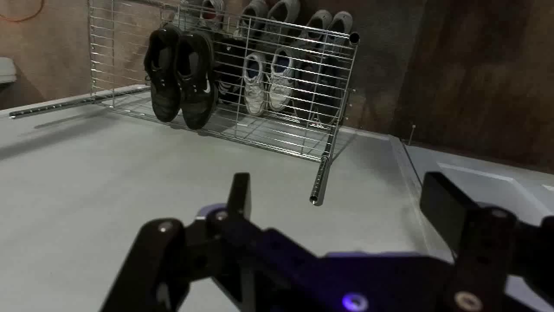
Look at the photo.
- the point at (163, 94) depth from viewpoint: 104 cm.
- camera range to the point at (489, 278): 8 cm.
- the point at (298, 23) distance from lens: 151 cm.
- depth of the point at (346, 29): 138 cm.
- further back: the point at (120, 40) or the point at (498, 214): The point at (120, 40).
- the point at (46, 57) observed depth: 172 cm.
